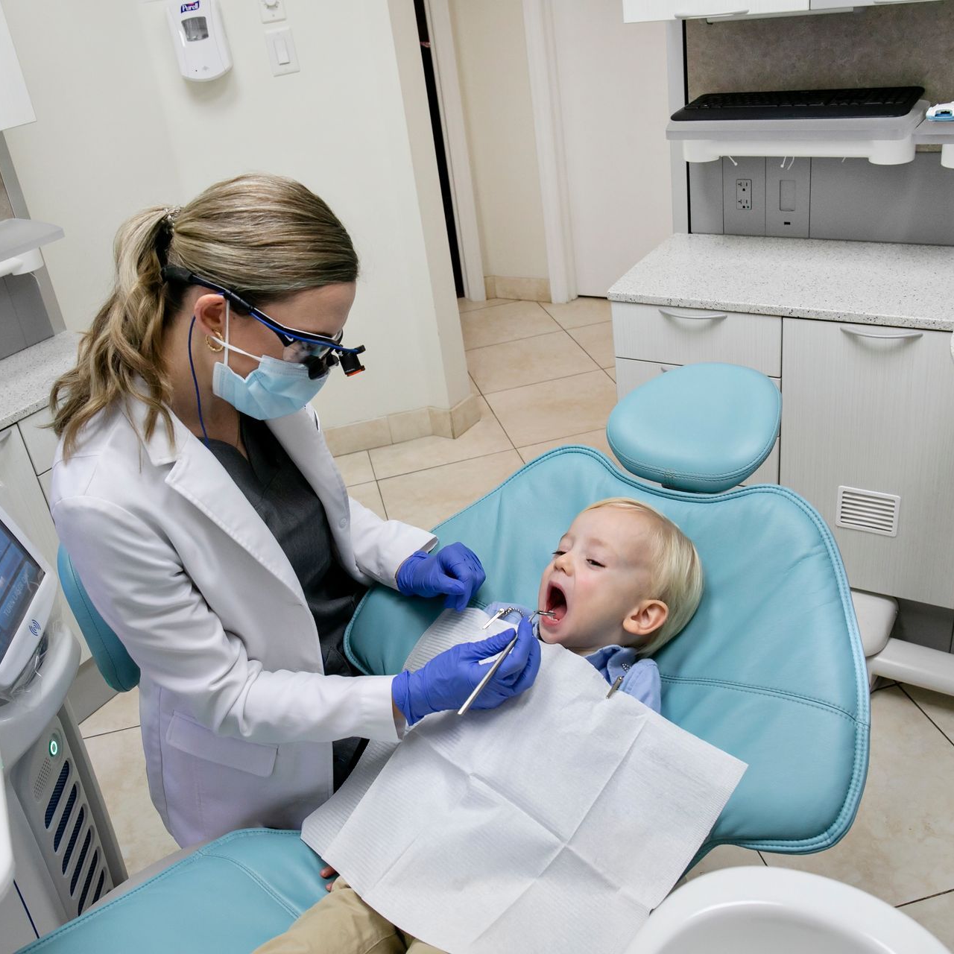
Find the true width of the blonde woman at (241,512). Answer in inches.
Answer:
17.8in
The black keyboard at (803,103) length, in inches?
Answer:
17.9in
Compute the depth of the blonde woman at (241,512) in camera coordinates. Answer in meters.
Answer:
1.484m
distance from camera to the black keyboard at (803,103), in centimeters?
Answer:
240.4cm
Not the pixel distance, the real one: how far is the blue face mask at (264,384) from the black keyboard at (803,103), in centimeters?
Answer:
138.9cm
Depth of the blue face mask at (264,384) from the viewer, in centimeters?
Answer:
147.6cm
